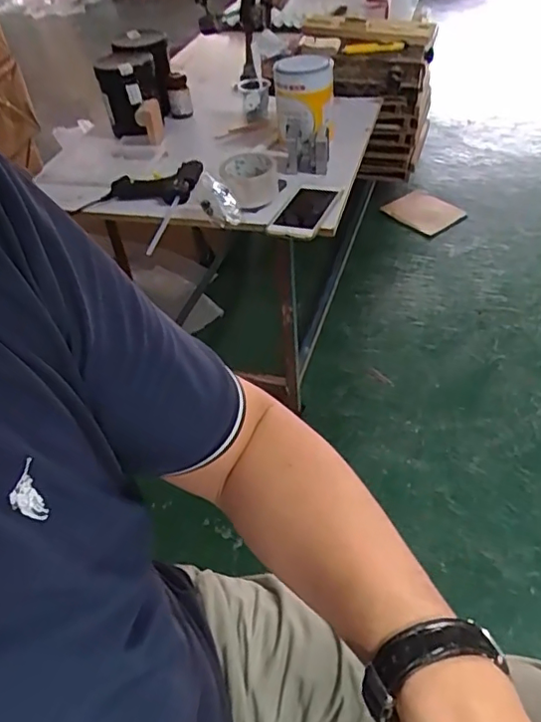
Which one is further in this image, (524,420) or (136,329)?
(524,420)

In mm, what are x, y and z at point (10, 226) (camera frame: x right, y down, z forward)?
(-106, -55, 232)

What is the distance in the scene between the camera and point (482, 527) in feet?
4.11

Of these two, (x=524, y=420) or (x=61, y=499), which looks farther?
(x=524, y=420)

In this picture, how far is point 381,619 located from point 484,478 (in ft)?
3.73

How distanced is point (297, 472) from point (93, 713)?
0.528 ft

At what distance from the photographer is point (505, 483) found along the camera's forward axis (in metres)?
1.30

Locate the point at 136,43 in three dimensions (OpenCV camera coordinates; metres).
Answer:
(-0.268, -0.636, 1.136)

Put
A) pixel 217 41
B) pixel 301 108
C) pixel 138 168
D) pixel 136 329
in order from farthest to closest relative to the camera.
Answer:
pixel 217 41, pixel 138 168, pixel 301 108, pixel 136 329

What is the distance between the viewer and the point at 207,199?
0.85 m

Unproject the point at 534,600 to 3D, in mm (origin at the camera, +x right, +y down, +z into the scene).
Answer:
(527, 478, 1134)

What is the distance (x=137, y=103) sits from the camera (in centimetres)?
105.3

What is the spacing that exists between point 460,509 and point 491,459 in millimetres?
149

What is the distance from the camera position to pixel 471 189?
2.07m

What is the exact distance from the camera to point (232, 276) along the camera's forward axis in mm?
2028

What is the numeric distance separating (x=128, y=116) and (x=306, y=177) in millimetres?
379

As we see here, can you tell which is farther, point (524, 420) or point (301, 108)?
point (524, 420)

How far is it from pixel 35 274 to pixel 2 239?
2.0cm

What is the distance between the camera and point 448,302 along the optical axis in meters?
1.77

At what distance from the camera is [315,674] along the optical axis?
19.46 inches

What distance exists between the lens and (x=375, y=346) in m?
1.59

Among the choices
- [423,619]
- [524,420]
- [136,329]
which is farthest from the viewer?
[524,420]

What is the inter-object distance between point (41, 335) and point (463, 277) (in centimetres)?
178.7
